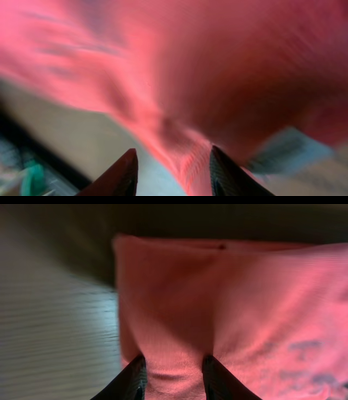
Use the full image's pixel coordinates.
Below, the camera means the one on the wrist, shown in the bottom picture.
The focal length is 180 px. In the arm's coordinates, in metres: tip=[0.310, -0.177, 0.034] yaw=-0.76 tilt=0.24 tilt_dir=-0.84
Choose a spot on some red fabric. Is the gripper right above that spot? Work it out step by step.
Red fabric: at (218, 297)
Spot straight below the gripper: (168, 347)
Offset right in the picture ≈ 0.032 m
Offset up in the picture ≈ 0.027 m
Picture right, in the arm's axes = (cos(yaw), sin(yaw)) = (cos(-0.76), sin(-0.76)) = (0.725, -0.689)
Picture up, in the arm's axes = (-sin(yaw), cos(yaw)) = (0.689, 0.725)
Move = offset right · picture right + offset up · picture up = 0.032 · (0.725, -0.689) + 0.027 · (0.689, 0.725) = (0.042, -0.002) m
New position = tip + move = (0.310, -0.177) + (0.042, -0.002) = (0.352, -0.179) m
Distance to move = √(0.042² + (-0.002)²) = 0.042 m
Lined up (within 0.02 m)? 0.042 ≥ 0.02, so no
